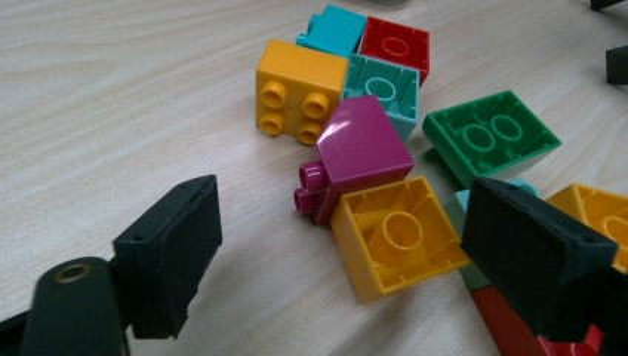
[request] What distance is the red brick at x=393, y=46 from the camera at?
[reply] I'd say 15.6 cm.
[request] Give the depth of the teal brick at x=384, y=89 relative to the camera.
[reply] About 13.9 cm.
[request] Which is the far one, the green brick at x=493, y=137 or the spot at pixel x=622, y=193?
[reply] I think the spot at pixel x=622, y=193.
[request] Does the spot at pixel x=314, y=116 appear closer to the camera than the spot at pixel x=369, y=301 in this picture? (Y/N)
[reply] N
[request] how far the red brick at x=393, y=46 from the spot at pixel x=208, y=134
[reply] It comes to 9.7 cm.
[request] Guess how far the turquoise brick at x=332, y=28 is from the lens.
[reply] I'd say 13.4 cm.
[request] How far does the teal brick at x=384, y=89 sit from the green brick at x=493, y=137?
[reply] Somewhere around 4.9 cm.
